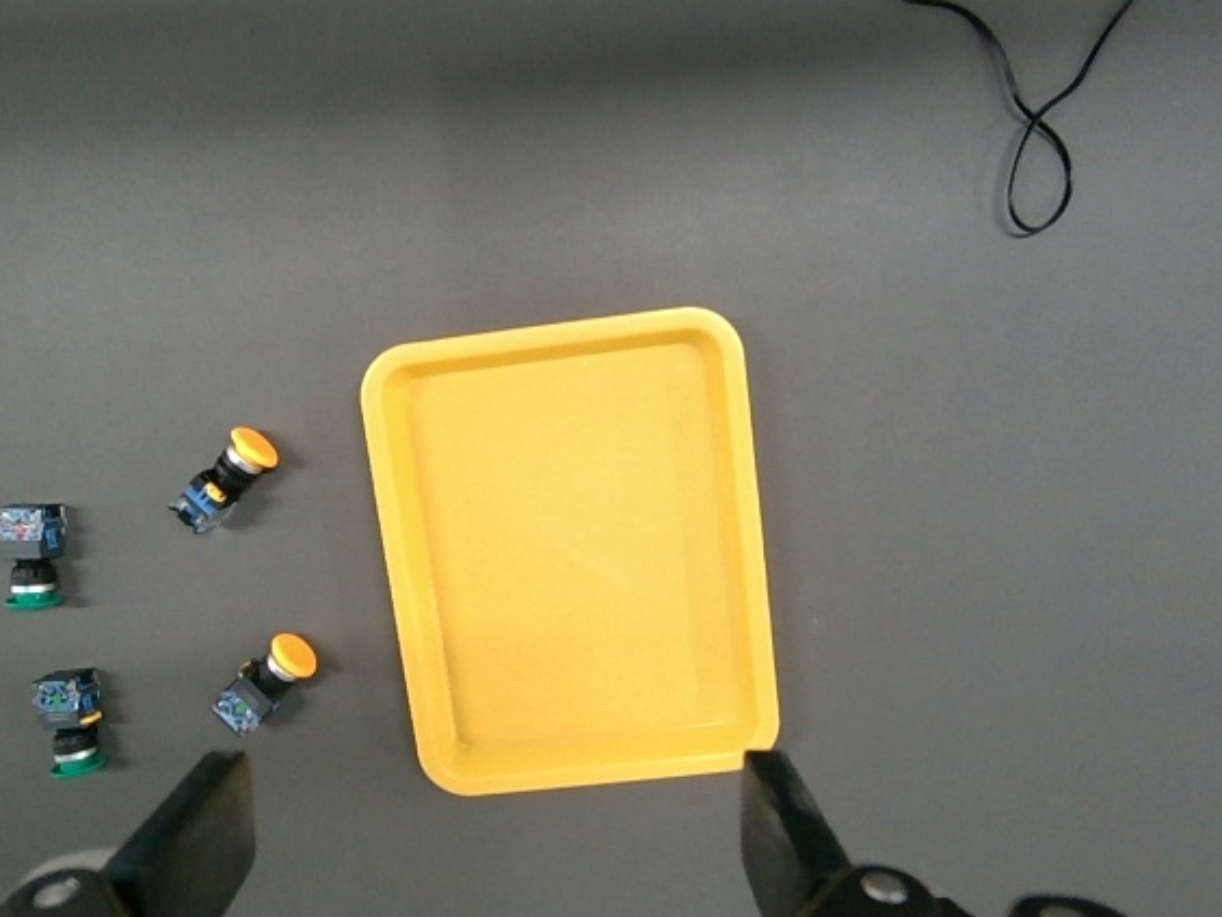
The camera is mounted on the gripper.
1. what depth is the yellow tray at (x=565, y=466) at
Somewhere near 611 millimeters.
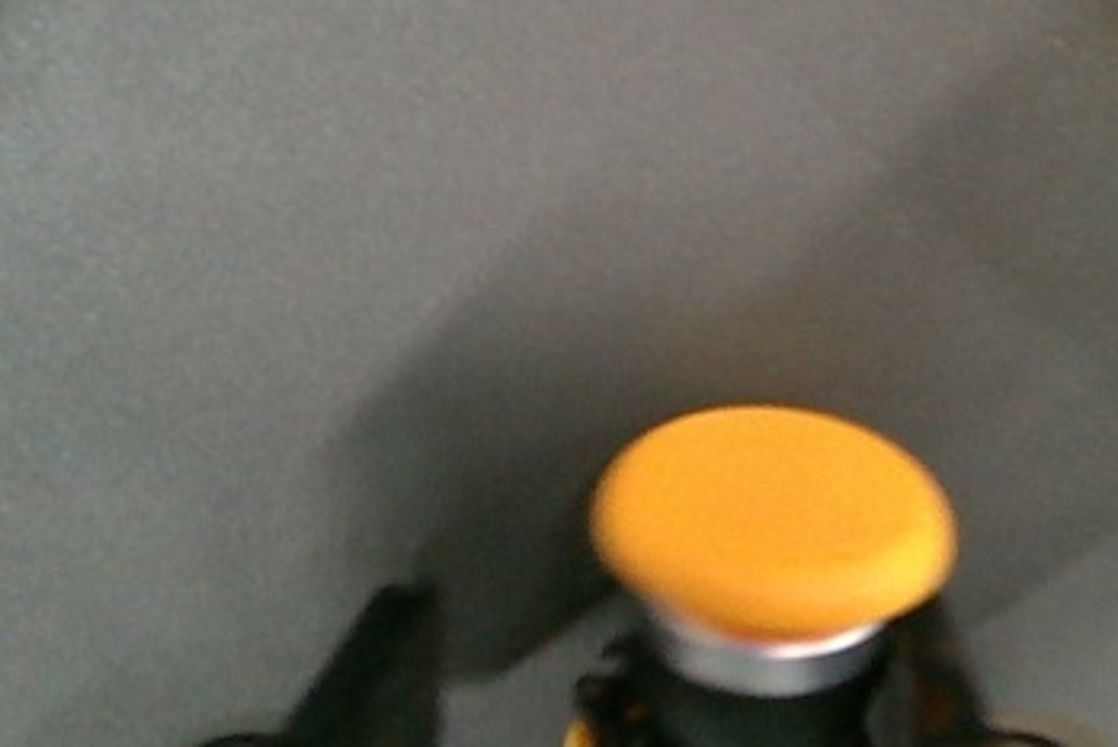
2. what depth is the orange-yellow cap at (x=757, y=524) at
Somewhere near 133 millimeters.
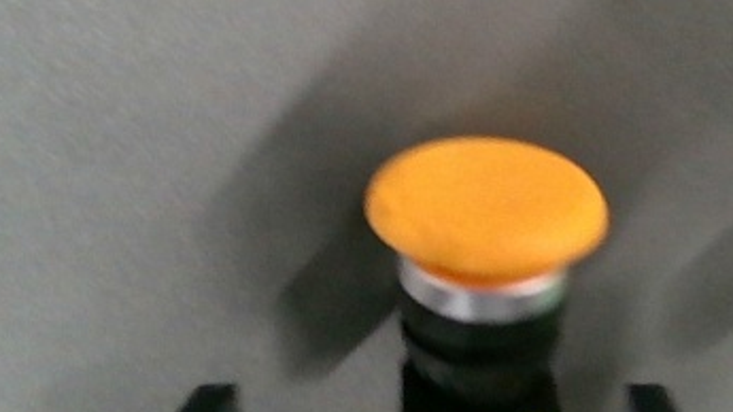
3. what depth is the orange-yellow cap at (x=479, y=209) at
Somewhere near 132 millimeters.
